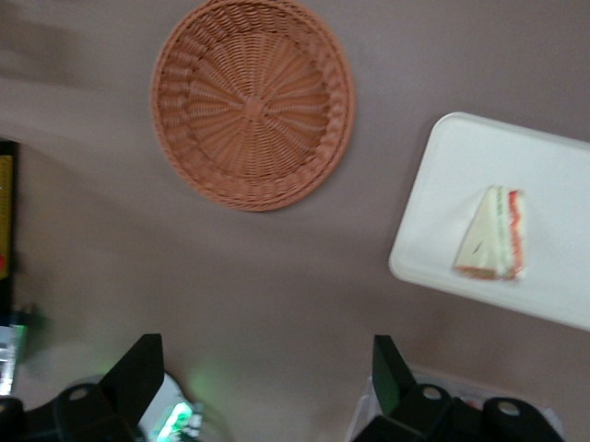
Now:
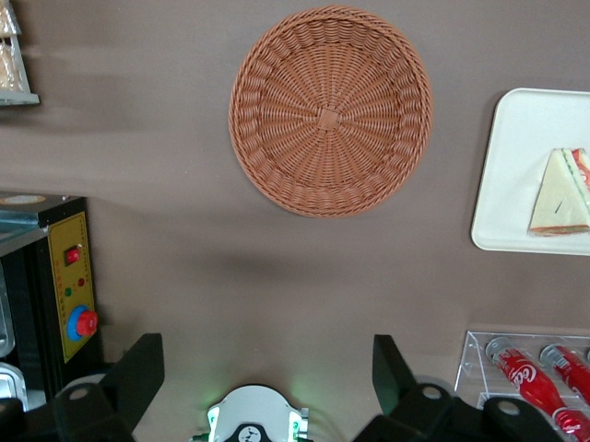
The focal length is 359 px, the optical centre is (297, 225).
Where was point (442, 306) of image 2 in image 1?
[350, 329]
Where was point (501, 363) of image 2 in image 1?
hidden
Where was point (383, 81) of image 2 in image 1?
[315, 80]
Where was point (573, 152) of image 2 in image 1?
[511, 193]
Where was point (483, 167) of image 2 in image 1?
[412, 190]
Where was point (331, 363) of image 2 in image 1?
[230, 362]
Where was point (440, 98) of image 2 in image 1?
[375, 109]
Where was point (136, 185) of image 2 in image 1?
[67, 141]
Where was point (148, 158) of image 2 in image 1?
[81, 117]
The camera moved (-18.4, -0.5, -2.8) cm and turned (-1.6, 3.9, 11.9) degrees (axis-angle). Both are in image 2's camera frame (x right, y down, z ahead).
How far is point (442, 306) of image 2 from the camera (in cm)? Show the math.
In image 1: (350, 329)
Lens distortion: small
Corrected for the turn = (350, 329) rotated by (1.6, -3.9, -11.9) degrees = (344, 307)
Shift in x = 344 − 442 = -98 px
Pixels from centre = 344 − 297 = 47 px
Depth = (focal length × move right − pixels from centre × move ahead) / shift = (359 × (-18.4) − 47 × (-2.8)) / (-98) = (-6605.6 − (-131.6)) / (-98) = -6474 / (-98) = 66.1 cm
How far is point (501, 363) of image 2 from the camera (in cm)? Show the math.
In image 1: hidden, so can't triangulate
Depth by eye ≈ 63.3 cm
